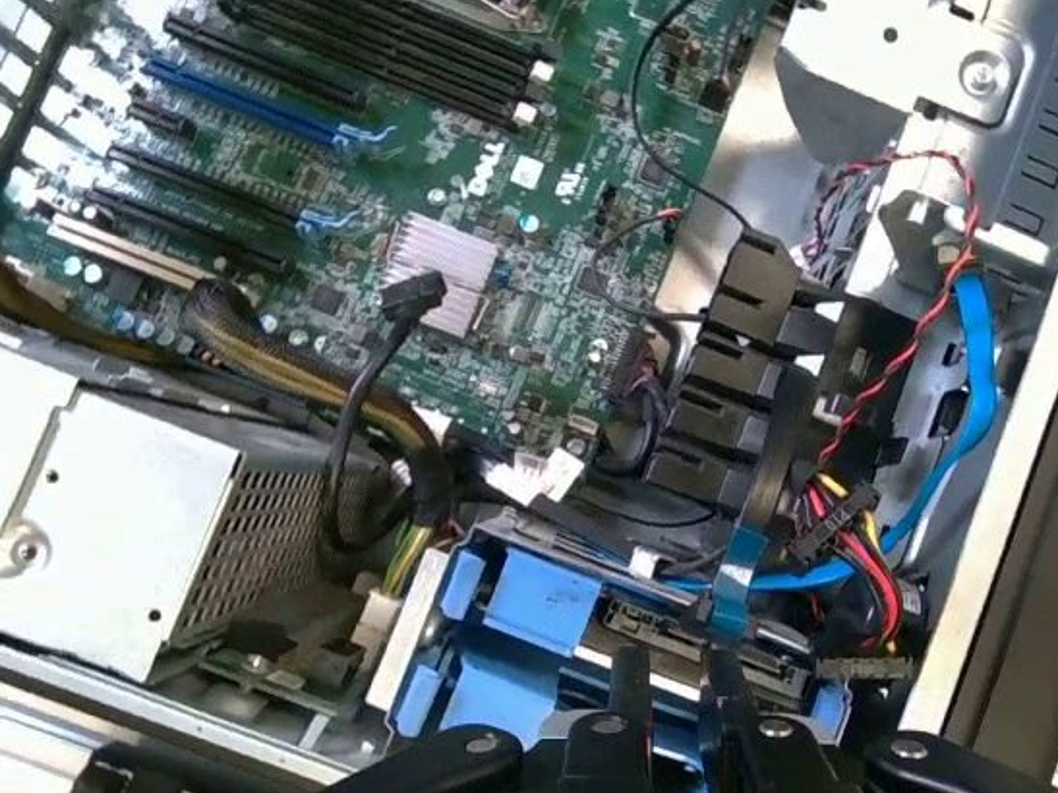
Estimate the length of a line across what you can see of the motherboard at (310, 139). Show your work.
True span: about 28.6 cm
Opposite edges: (57, 68), (671, 242)
Span in the image = sqrt((671 - 57)^2 + (242 - 68)^2) = 638 px
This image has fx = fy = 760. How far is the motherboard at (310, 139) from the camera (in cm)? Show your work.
Depth = focal length * true span / span in the image = 760 * 28.6 / 638 = 34.1 cm
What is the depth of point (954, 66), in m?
0.28
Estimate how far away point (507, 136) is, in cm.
34.9
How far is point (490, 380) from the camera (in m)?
0.34
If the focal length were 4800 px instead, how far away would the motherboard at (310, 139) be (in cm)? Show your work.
Depth = focal length * true span / span in the image = 4800 * 28.6 / 638 = 215.2 cm
